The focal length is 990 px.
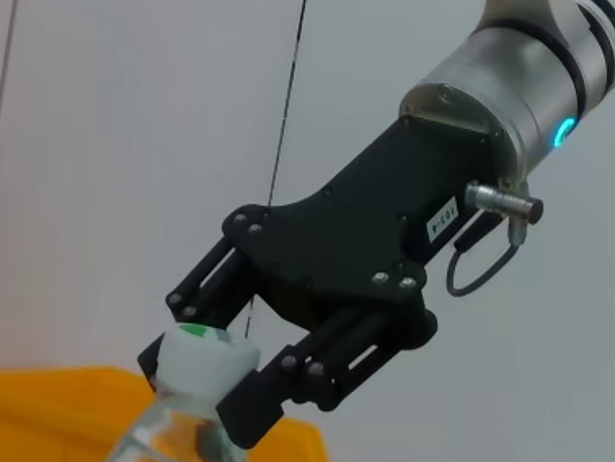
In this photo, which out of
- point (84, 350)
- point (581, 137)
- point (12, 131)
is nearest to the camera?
point (12, 131)

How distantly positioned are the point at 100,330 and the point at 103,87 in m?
0.187

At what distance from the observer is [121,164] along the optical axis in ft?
2.498

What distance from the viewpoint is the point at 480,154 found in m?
0.366

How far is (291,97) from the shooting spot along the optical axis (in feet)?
3.308

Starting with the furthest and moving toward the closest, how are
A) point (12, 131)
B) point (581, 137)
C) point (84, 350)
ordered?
1. point (581, 137)
2. point (84, 350)
3. point (12, 131)

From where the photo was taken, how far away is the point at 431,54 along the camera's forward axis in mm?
965

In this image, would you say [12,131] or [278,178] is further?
[278,178]

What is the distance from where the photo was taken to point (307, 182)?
996mm

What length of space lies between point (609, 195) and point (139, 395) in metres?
0.470

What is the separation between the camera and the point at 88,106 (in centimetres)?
71.5

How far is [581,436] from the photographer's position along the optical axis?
0.890 metres

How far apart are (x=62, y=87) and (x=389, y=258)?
16.33 inches

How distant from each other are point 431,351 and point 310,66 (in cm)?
31.0

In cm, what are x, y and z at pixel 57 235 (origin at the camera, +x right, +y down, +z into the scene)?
(-17.7, 0.4, 70.3)

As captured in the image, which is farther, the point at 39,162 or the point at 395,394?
the point at 395,394

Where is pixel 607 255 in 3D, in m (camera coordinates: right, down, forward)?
(0.269, 0.022, 0.897)

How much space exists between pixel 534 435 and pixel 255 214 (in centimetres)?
61.3

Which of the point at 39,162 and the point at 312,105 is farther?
the point at 312,105

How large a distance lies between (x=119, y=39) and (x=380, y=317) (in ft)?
1.543

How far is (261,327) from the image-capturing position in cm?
100.3

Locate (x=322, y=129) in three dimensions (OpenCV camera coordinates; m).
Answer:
(0.015, -0.101, 0.995)

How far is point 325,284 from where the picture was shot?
0.333 meters
